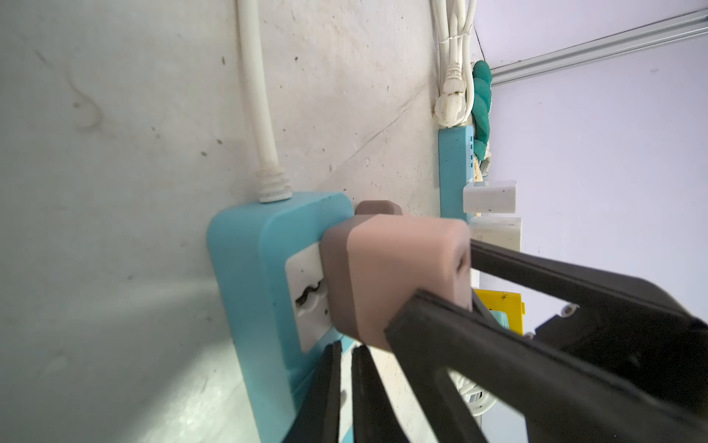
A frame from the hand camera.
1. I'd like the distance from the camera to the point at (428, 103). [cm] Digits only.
27.3
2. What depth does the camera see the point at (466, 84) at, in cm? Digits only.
27.7
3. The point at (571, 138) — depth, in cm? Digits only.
54.7
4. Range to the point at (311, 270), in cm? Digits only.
8.9
